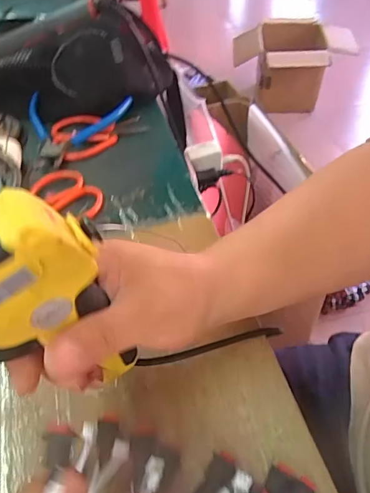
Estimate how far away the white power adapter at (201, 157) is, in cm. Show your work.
Edges: (184, 155), (222, 155)
True span parallel to the image plane ≈ 5.2 cm
Span in pixels = 222 - 184 = 38 px
Focal length ≈ 430 px
Distance from the camera = focal length × true span / span in pixels = 430 × 5.2 / 38 = 58.8 cm
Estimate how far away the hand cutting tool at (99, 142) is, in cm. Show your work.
Edges: (51, 143), (139, 118)
True span parallel to the image plane ≈ 11.1 cm
Span in pixels = √((139 - 51)² + (143 - 118)²) = 91 px
Distance from the camera = focal length × true span / span in pixels = 430 × 11.1 / 91 = 52.5 cm
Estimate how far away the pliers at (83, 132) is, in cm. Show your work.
Edges: (28, 106), (133, 105)
True span parallel to the image plane ≈ 12.7 cm
Span in pixels = √((133 - 28)² + (106 - 105)²) = 105 px
Distance from the camera = focal length × true span / span in pixels = 430 × 12.7 / 105 = 52.0 cm
